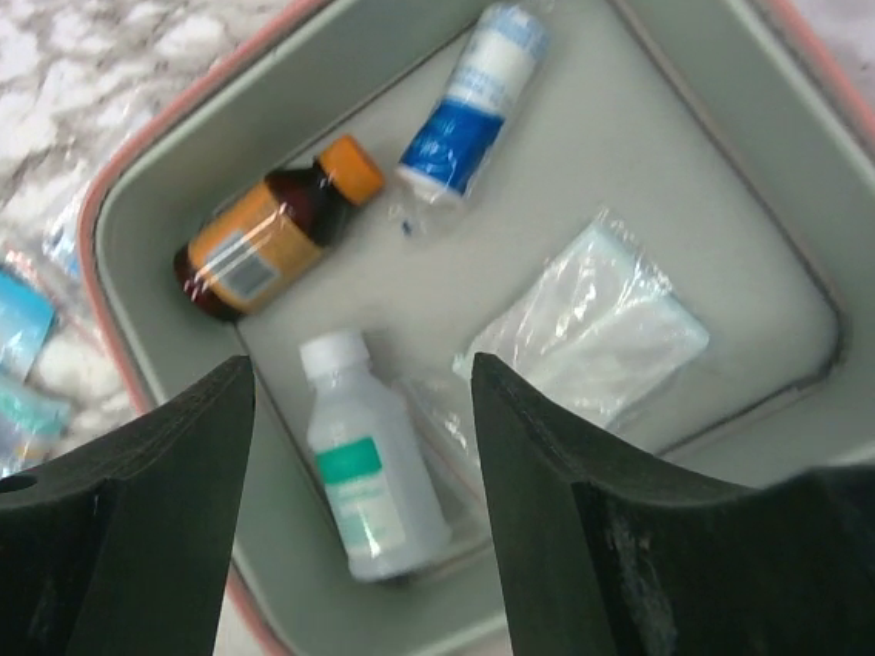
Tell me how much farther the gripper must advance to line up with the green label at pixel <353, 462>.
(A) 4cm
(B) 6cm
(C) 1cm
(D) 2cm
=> (D)
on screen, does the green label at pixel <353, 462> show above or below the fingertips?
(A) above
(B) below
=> (B)
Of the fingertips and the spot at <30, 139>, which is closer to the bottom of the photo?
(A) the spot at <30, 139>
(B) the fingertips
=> (B)
